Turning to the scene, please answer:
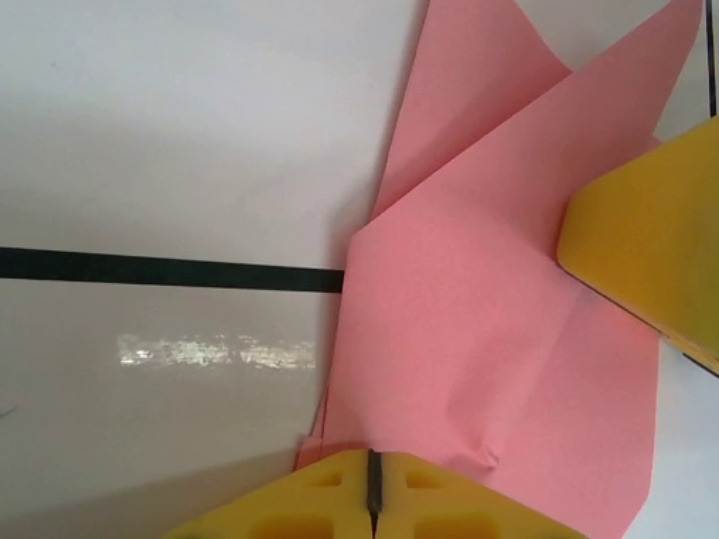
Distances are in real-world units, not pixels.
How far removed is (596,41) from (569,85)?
0.025 metres

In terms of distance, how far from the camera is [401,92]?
107mm

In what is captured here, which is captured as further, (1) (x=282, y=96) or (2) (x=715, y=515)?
(2) (x=715, y=515)

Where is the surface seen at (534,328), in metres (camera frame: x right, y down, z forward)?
(0.037, 0.013, 0.118)

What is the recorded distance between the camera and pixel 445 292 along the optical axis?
107mm

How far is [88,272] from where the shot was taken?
77 millimetres

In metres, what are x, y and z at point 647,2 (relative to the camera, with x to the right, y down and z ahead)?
(0.081, -0.075, 0.155)

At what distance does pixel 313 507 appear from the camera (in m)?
0.071

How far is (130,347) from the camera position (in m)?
0.079

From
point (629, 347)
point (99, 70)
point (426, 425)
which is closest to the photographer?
point (99, 70)

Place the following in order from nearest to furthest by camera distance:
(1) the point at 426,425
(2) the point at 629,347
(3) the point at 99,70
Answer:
(3) the point at 99,70
(1) the point at 426,425
(2) the point at 629,347

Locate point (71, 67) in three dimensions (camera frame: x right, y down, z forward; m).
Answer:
(-0.040, -0.028, 0.078)

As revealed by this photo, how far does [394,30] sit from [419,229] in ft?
0.127

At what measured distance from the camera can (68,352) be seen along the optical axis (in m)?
0.075

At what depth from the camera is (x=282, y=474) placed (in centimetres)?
8.9

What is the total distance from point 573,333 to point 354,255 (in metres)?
0.061

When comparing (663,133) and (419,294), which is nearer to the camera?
(419,294)

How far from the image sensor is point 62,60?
77 mm

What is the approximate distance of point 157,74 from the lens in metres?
0.084

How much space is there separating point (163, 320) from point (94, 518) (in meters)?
0.028

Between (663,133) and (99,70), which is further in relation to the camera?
(663,133)

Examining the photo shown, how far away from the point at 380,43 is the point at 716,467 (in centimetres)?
15.0

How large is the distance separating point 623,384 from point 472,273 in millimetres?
57
